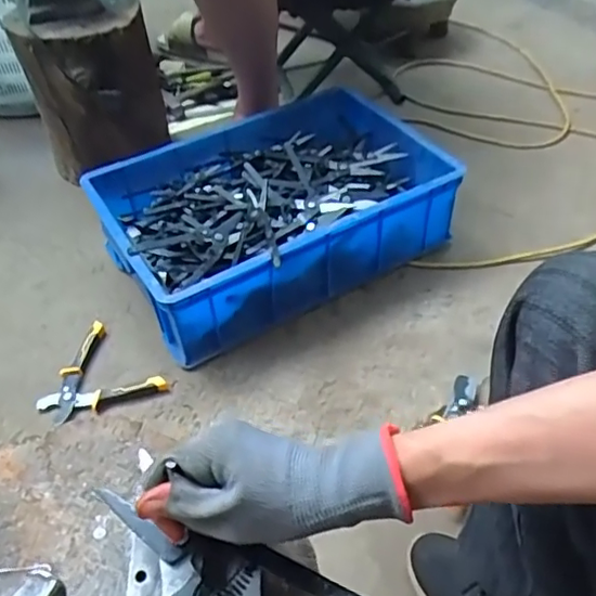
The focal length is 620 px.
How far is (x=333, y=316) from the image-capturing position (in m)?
0.953

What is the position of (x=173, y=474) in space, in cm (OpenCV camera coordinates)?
(-6.7, 9.5, 33.5)

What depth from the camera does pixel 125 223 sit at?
3.356 feet

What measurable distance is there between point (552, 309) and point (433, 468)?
0.129 meters

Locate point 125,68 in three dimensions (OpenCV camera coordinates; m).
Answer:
(-0.296, -0.393, 1.070)

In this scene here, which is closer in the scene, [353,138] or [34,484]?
[34,484]

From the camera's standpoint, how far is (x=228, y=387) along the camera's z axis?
0.872 m

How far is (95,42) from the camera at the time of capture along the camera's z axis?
1001 mm

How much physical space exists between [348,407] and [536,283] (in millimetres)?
481

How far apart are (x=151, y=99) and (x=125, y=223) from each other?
0.308 metres

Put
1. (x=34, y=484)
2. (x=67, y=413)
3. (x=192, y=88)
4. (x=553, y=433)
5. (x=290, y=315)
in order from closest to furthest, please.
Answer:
(x=553, y=433) < (x=34, y=484) < (x=67, y=413) < (x=290, y=315) < (x=192, y=88)

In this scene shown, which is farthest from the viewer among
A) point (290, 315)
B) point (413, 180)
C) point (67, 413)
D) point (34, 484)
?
point (413, 180)

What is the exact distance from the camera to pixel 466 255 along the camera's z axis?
40.64 inches

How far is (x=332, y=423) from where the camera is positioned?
826mm

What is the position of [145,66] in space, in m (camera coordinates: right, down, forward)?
(-0.281, -0.427, 1.152)

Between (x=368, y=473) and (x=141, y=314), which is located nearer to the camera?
(x=368, y=473)

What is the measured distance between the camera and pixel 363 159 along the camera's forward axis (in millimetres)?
1020

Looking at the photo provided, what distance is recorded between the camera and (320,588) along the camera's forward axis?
13.87 inches

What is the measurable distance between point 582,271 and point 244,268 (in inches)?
19.93

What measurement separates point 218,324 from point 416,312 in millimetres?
305

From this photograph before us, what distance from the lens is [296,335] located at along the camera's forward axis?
3.069 feet

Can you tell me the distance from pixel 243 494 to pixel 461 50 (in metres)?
1.439
